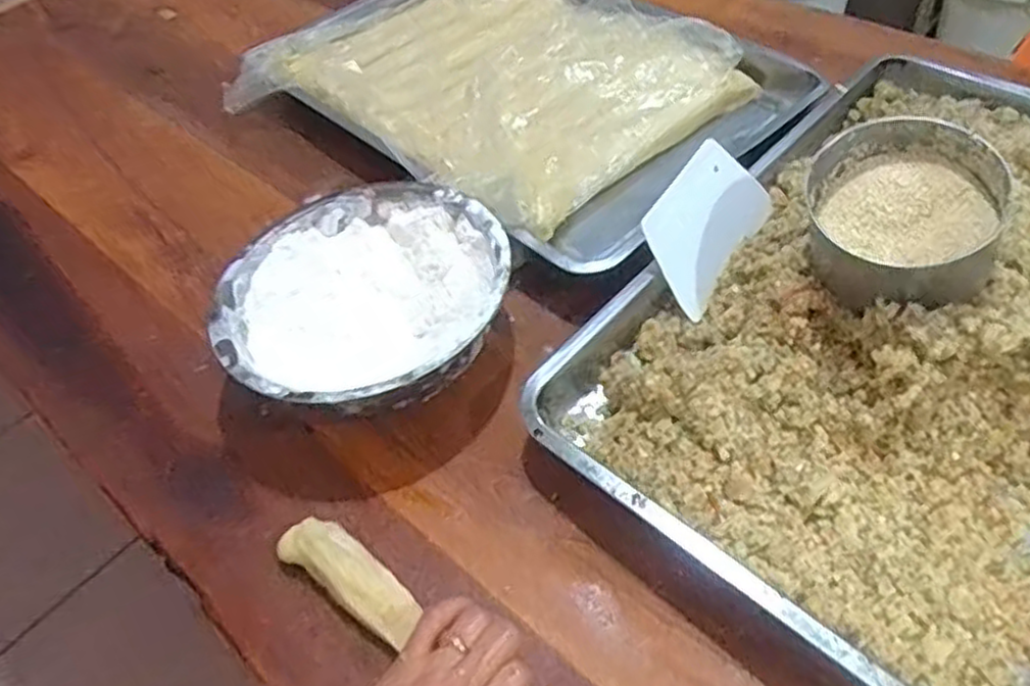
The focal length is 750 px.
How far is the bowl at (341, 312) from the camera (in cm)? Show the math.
Endpoints: (212, 298), (503, 296)
Real size: about 23.6 cm
Size in the image = sqrt((503 - 212)^2 + (298 - 296)^2) = 291 px
Depth = focal length * real size / size in the image = 750 * 23.6 / 291 = 60.8 cm
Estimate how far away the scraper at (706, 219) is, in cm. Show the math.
Endpoints: (762, 184), (672, 295)
Real size: about 12.2 cm
Size in the image = sqrt((762 - 672)^2 + (295 - 184)^2) = 143 px
Depth = focal length * real size / size in the image = 750 * 12.2 / 143 = 64.0 cm
